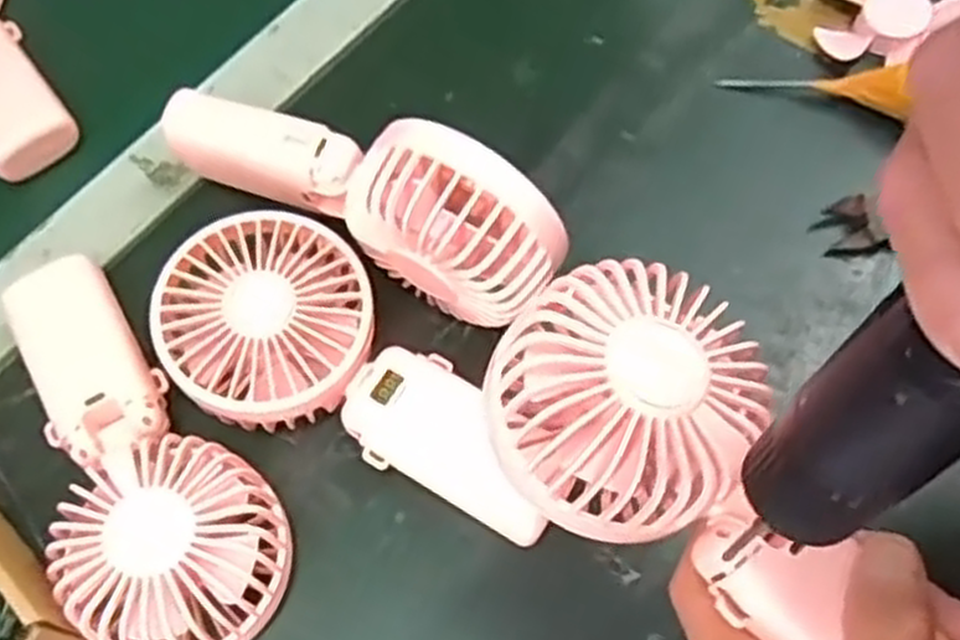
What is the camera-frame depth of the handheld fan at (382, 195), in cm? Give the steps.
Edge pixels: (176, 92), (537, 293)
Physical span across the line of sight ~ 17.3 cm
Span in pixels = sqrt((537 - 176)**2 + (293 - 92)**2) = 413 px
Focal length ~ 910 px
Distance = focal length * physical span / span in pixels = 910 * 17.3 / 413 = 38.1 cm
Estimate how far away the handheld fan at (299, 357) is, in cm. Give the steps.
Edge pixels: (155, 352), (545, 518)
Physical span across the line of sight ~ 17.5 cm
Span in pixels = sqrt((545 - 155)**2 + (518 - 352)**2) = 424 px
Distance = focal length * physical span / span in pixels = 910 * 17.5 / 424 = 37.6 cm
